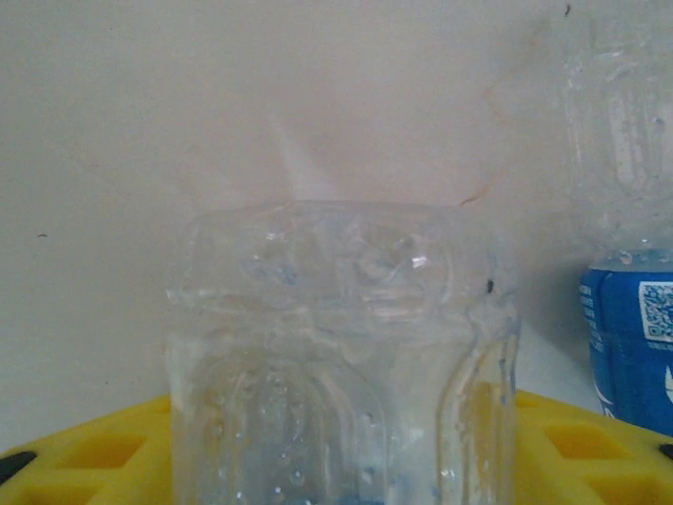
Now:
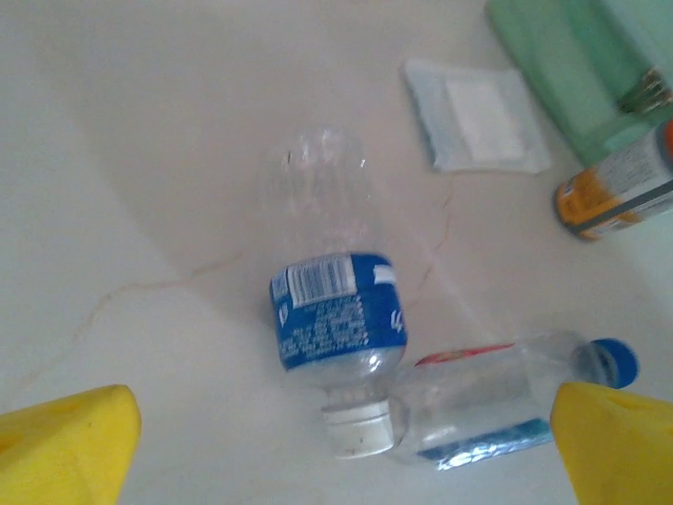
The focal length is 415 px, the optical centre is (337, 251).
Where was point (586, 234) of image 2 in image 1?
out of view
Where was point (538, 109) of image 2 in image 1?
out of view
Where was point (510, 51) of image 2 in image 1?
out of view
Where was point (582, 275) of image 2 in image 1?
out of view
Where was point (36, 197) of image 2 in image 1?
[87, 81]
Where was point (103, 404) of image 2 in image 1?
on the gripper
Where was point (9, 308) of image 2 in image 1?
[82, 313]
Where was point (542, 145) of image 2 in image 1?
out of view
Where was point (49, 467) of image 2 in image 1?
on the gripper
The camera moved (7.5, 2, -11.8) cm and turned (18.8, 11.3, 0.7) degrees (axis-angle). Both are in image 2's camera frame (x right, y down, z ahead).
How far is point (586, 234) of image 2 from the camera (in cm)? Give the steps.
Same point in image 1: out of view, so can't triangulate
Depth by eye: about 31.2 cm
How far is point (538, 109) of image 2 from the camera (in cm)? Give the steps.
Same point in image 1: out of view, so can't triangulate
Depth by eye: about 35.4 cm
